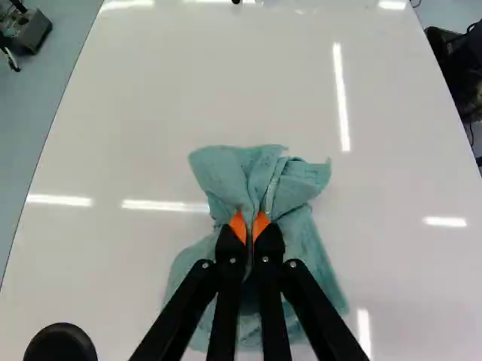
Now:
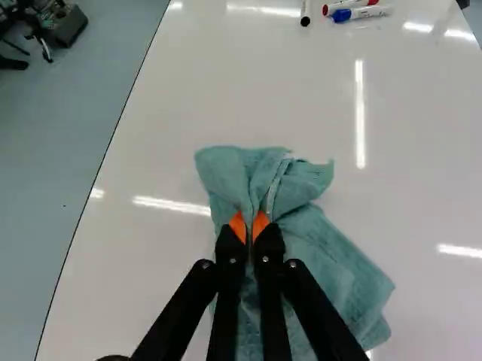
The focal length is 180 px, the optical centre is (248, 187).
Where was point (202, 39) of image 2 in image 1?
[135, 23]
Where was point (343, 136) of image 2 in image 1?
[271, 102]
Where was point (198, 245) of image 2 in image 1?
[134, 217]
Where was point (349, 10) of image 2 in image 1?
out of view
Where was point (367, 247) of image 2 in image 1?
hidden
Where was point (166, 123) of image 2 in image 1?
[101, 108]
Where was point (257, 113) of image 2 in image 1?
[188, 88]
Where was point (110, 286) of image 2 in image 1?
[56, 262]
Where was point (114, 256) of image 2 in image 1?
[58, 235]
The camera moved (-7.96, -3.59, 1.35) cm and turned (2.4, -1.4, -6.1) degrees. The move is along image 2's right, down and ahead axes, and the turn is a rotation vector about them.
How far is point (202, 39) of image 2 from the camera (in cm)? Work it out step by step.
Match in image 1: (135, 23)
Lens distortion: too large to triangulate
Estimated depth ≈ 30.7 cm
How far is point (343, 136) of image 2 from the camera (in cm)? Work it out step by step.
Match in image 1: (271, 102)
Lens distortion: small
Without the rotation = (271, 102) rotated by (-2.4, 1.4, 6.1) degrees = (283, 114)
Disparity in x = 283 - 343 = -60 px
Pixels from centre = 283 - 248 = 35 px
Depth = (focal length · move right - pixels from centre · move ahead) / disparity = (180 · (-7.96) - 35 · 1.35) / (-60) = (-1432.8 - 47.25) / (-60) = -1480.05 / (-60) = 24.7 cm
